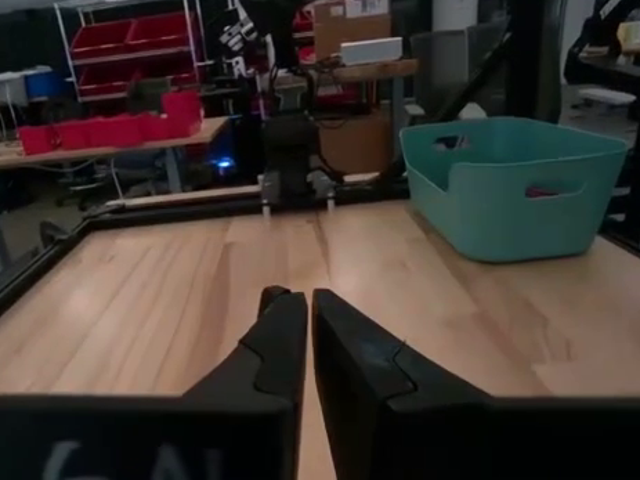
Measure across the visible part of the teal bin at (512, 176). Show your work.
Actual size ≈ 25.0 cm
Edge pixels: (411, 198), (617, 178)
Size in the image = √((617 − 411)² + (198 − 178)²) = 207 px
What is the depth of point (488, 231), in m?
0.49
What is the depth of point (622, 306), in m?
0.41
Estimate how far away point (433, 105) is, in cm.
279.0
